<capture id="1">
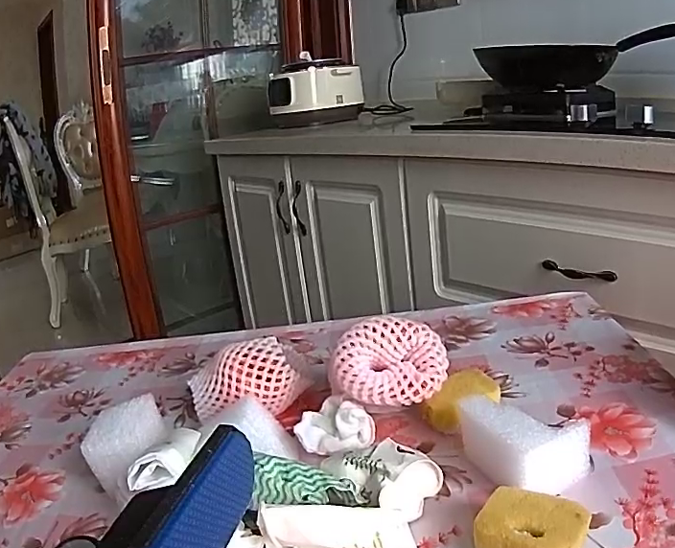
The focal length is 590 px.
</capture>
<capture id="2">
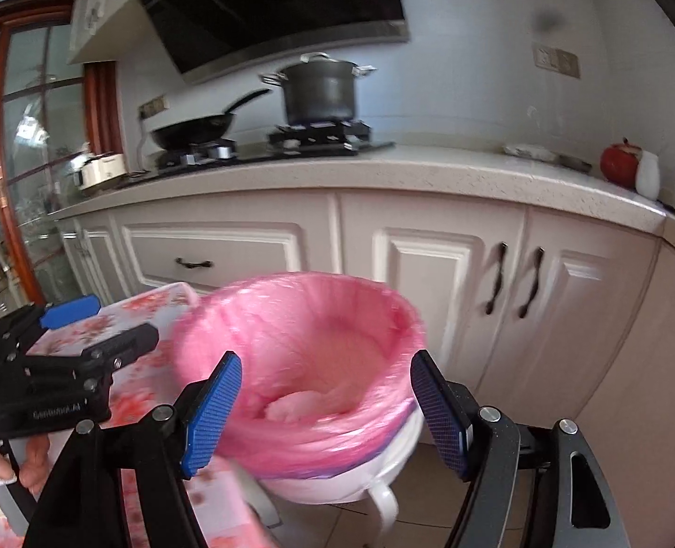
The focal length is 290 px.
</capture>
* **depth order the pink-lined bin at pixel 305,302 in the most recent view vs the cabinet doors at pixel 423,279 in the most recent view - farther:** cabinet doors
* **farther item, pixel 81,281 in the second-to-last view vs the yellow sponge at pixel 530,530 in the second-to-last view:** pixel 81,281 in the second-to-last view
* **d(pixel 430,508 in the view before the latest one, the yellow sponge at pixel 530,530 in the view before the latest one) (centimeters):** 9.3
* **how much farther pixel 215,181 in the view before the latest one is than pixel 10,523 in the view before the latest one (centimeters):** 150.5
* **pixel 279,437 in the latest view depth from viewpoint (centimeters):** 17.2
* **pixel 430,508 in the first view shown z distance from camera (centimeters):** 40.6
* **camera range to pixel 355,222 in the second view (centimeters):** 46.0
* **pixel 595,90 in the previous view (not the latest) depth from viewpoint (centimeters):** 107.0
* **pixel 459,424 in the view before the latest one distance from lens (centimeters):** 48.6
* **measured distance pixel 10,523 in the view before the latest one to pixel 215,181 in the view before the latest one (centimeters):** 159.4
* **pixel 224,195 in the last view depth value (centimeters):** 51.3
